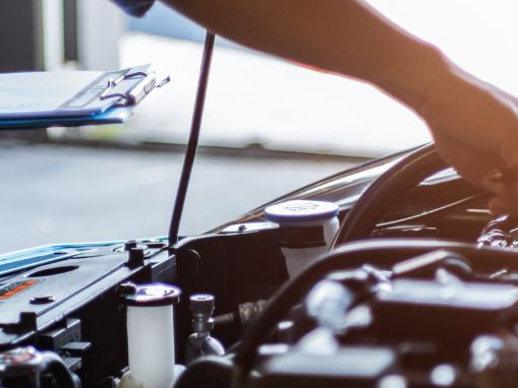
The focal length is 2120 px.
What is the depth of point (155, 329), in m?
1.422
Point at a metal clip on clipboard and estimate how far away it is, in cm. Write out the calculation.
Position in the image: (131, 87)
Opposite edges: (98, 100), (167, 77)
Size in the image = √((167 - 98)² + (100 - 77)²) = 73 px
Real size ≈ 4.6 cm
Depth = focal length × real size / size in the image = 2120 × 4.6 / 73 = 133.6 cm
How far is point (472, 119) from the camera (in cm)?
124.7
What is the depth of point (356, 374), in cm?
111.6
